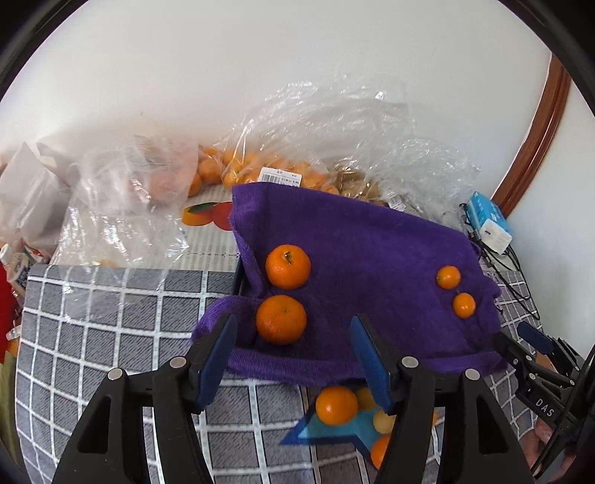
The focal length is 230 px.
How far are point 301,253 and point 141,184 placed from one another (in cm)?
19.4

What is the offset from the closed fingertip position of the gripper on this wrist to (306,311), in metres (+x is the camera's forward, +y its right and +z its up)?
(0.078, 0.012, -0.014)

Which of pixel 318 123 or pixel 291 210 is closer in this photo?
pixel 291 210

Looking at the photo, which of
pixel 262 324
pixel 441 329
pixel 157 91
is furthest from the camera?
pixel 157 91

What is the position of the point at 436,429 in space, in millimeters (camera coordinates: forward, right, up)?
(149, 145, -175)

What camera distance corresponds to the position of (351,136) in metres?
0.31

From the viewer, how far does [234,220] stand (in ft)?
0.69

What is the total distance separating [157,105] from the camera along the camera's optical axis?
0.26 meters

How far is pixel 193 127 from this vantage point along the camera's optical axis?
0.30m

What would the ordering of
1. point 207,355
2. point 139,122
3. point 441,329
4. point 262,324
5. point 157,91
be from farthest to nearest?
point 139,122 > point 157,91 > point 441,329 > point 262,324 > point 207,355

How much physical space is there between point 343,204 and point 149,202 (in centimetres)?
22.8

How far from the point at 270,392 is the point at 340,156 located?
0.33 m

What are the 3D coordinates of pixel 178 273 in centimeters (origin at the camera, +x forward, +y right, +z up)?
(20.2, -11.2, -1.5)

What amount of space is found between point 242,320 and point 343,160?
28.1 centimetres

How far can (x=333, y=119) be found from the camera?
29.0 centimetres

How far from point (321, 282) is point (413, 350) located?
0.12 meters

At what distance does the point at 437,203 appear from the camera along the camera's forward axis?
0.37 metres

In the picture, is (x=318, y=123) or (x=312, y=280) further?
(x=318, y=123)

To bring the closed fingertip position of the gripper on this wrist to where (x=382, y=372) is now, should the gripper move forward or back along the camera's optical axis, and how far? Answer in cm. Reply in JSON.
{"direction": "back", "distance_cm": 6.1}

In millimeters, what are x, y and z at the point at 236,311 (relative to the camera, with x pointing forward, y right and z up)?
(165, -43, -40)

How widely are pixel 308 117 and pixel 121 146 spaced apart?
263mm

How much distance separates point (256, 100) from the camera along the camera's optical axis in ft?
0.94

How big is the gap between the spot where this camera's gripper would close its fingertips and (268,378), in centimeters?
7.0

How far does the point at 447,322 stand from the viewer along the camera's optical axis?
0.23 metres

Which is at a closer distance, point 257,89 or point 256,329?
point 256,329

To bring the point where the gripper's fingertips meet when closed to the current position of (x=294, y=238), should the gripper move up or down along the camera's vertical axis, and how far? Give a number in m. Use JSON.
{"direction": "up", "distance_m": 0.057}

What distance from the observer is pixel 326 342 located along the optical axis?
7.58 inches
